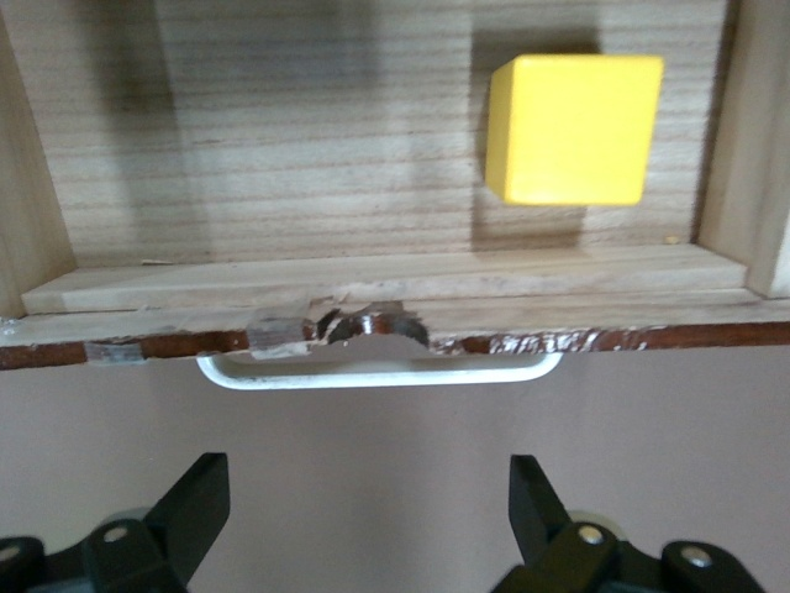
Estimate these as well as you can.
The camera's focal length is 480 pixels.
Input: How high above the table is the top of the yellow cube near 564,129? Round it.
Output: About 7 in.
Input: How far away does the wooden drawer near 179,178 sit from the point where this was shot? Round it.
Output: About 9 in.
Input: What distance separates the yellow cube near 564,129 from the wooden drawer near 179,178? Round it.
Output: About 6 in.
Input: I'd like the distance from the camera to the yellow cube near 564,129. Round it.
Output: About 6 in.
